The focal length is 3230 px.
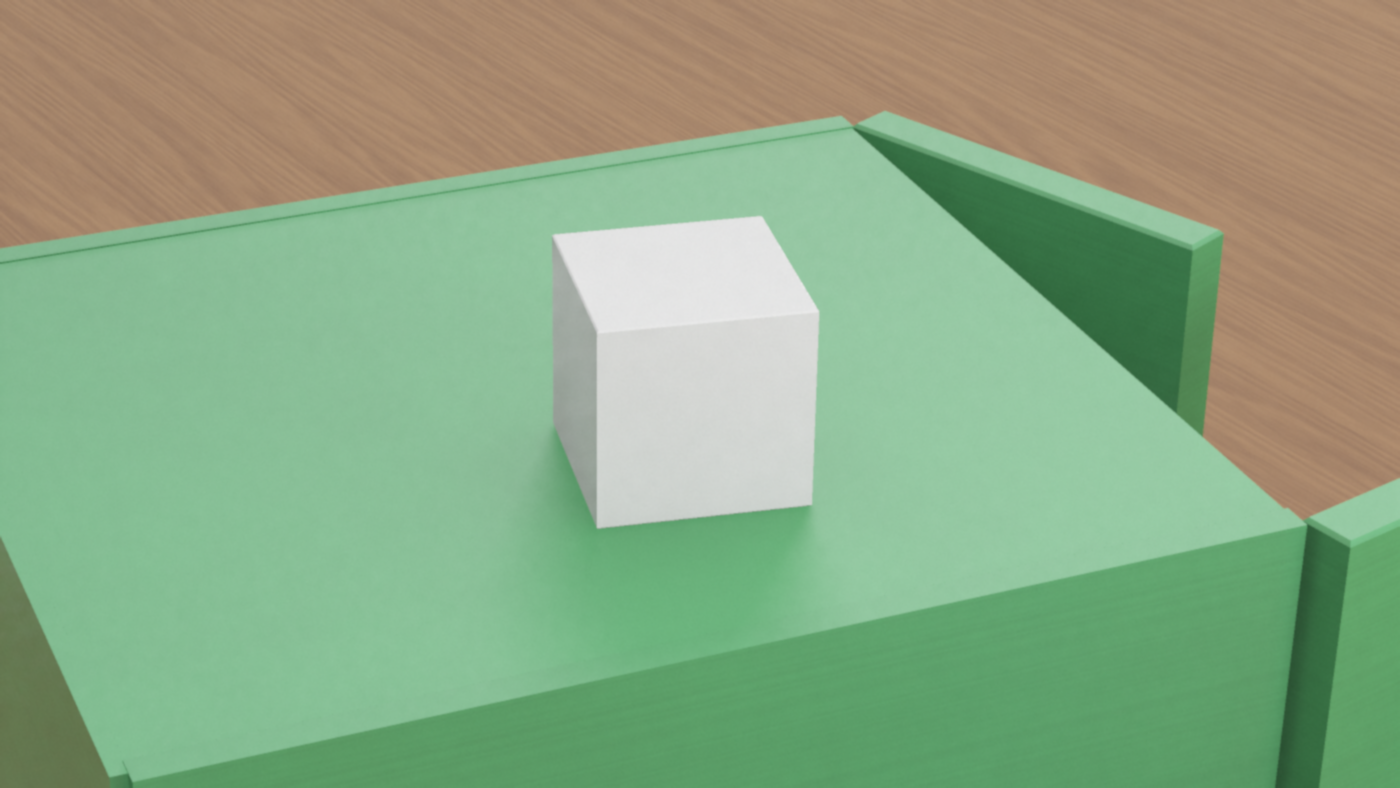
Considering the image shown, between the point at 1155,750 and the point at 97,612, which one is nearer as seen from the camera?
the point at 97,612

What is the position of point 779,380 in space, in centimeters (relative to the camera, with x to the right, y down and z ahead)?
(1.7, -0.3, 67.8)

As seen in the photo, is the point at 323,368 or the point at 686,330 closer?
the point at 686,330

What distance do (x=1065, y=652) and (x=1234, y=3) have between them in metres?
2.848

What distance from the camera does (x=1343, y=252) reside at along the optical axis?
114.64 inches

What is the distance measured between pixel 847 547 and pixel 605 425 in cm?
5.7

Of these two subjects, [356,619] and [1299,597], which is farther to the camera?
[1299,597]

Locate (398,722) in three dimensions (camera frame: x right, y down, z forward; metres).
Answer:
(-0.058, 0.063, 0.620)

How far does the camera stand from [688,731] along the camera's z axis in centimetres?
64.9

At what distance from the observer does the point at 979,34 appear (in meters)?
3.356

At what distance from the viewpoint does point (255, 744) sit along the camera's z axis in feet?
2.009

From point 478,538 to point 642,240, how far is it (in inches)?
2.95

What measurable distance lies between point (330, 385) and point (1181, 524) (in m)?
0.196

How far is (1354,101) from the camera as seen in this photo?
321.7 centimetres

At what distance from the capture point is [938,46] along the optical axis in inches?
130.92

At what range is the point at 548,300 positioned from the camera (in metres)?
0.780

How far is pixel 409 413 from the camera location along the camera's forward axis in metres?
0.729
